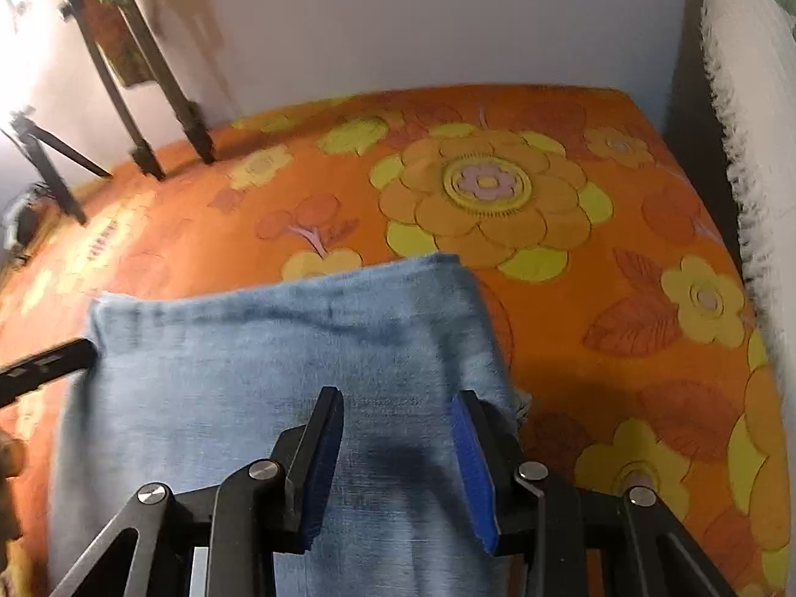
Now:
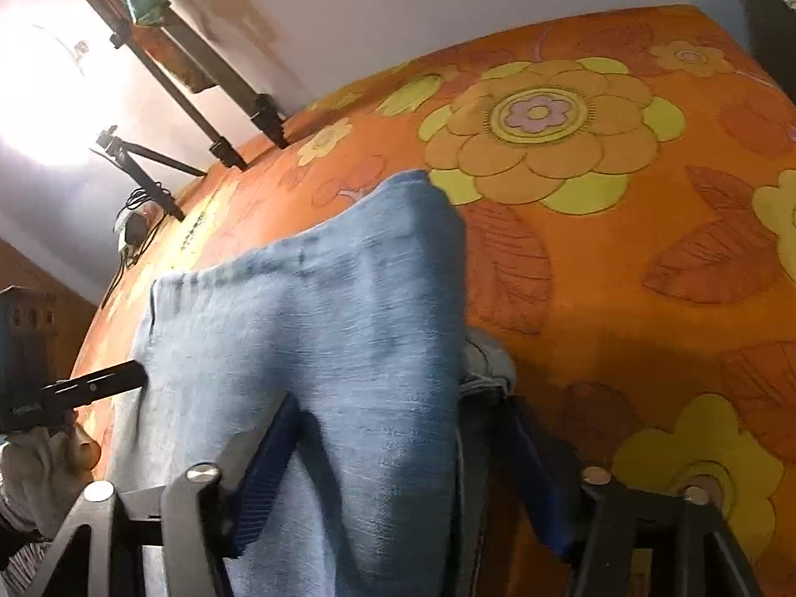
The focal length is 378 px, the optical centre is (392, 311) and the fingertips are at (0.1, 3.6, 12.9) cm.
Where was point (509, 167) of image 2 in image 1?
[466, 231]
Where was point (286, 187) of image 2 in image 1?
[219, 210]
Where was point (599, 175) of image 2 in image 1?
[544, 249]
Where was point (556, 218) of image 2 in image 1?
[510, 282]
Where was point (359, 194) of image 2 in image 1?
[314, 234]
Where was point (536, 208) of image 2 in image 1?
[493, 273]
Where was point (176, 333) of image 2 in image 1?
[137, 369]
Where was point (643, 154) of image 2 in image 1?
[579, 234]
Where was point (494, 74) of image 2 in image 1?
[441, 131]
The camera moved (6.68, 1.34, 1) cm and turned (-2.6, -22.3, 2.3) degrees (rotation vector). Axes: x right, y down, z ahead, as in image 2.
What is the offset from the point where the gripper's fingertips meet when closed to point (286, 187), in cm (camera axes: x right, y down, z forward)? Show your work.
In image 1: (219, 210)
Lens distortion: too large to triangulate
Depth ~ 32.7 cm
Right of the camera ~ -9.9 cm
Down from the camera ~ -11.5 cm
From the fingertips = (right, down, depth) - fingertips = (-9.9, -11.5, 32.7) - (0.1, 3.6, 12.9) = (-10.0, -15.1, 19.8) cm
Would closing now pinch that exact spot? no
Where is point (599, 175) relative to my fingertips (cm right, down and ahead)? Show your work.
In image 1: (544, 249)
Lens distortion: too large to triangulate
Depth ~ 15.5 cm
Right of the camera ~ 10.0 cm
Down from the camera ~ -6.6 cm
From the fingertips = (right, down, depth) - fingertips = (10.0, -6.6, 15.5) - (0.1, 3.6, 12.9) = (9.9, -10.2, 2.6) cm
Would closing now pinch that exact spot? no
